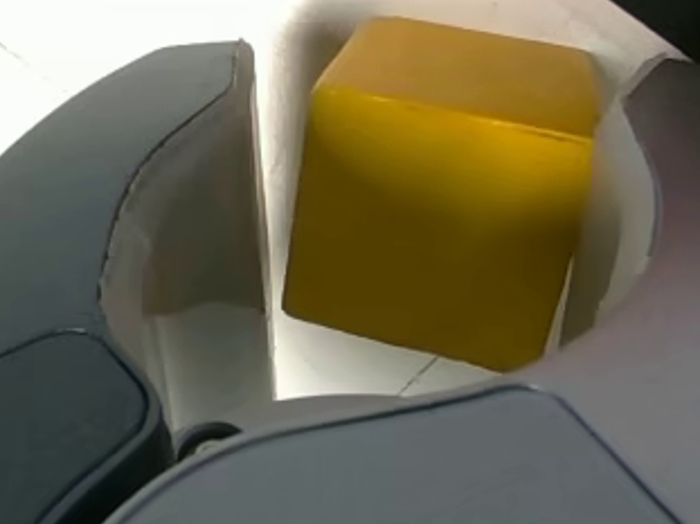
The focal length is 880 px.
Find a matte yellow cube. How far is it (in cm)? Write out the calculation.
Pixel: (446, 136)
Endpoints: (302, 169), (579, 216)
Size in pixels = √((579 - 302)² + (216 - 169)²) = 281 px
Actual size ≈ 3.8 cm
Distance from the camera = focal length × actual size / size in pixels = 880 × 3.8 / 281 = 11.9 cm
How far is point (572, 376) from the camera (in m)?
0.062
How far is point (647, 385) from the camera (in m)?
0.062
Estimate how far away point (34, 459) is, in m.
0.065
